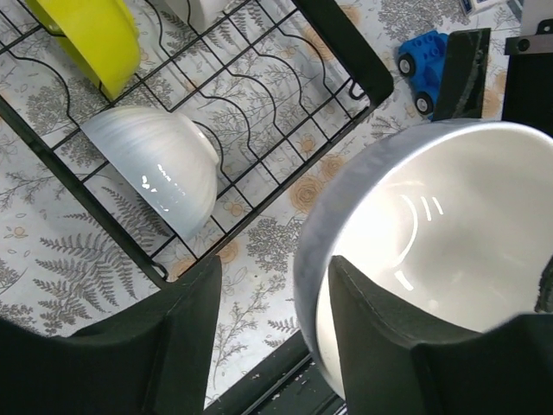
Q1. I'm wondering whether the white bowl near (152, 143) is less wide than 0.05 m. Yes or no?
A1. No

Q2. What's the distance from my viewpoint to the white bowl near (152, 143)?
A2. 0.248 m

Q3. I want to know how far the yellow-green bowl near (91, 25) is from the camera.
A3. 0.255 m

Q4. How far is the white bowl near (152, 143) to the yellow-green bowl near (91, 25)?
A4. 0.095 m

